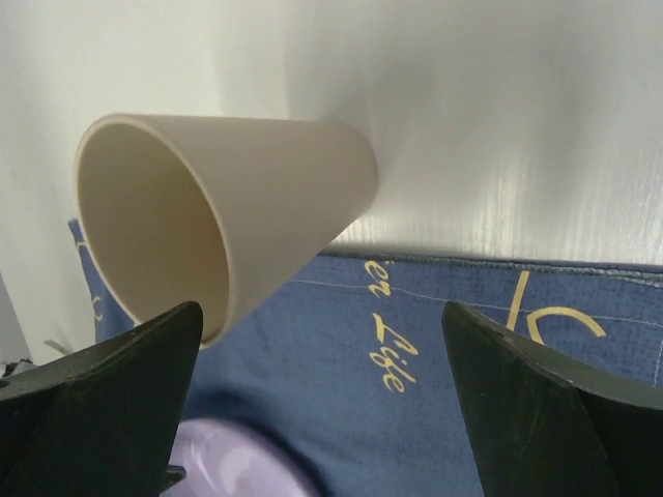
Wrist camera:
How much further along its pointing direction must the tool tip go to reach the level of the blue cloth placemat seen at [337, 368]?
0.041 m
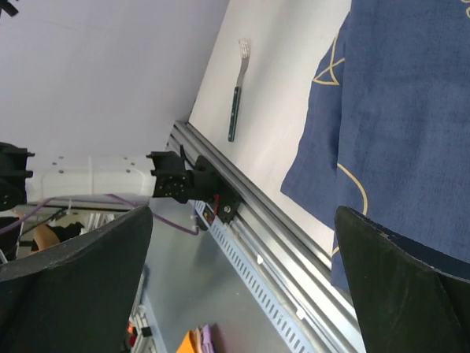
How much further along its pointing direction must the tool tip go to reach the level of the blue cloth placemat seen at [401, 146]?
0.165 m
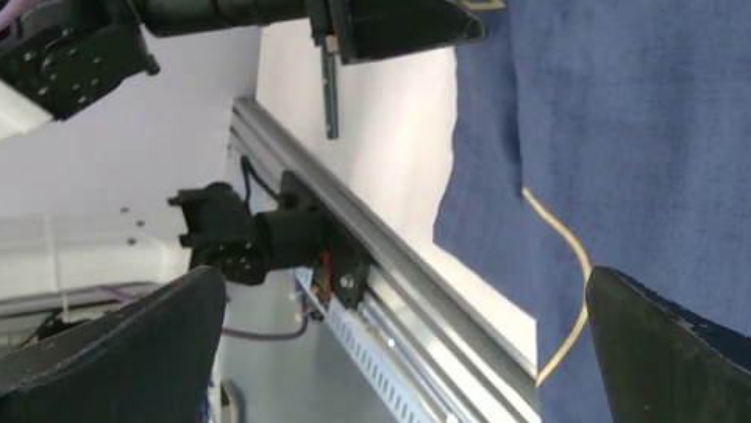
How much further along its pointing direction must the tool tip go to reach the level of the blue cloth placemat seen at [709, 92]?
0.136 m
